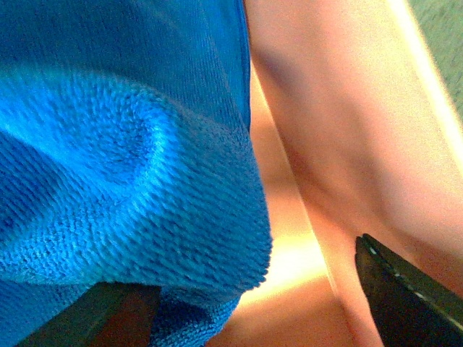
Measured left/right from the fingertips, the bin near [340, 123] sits 3 centimeters right.
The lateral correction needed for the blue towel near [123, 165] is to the left.
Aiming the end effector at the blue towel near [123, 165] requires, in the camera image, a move up.
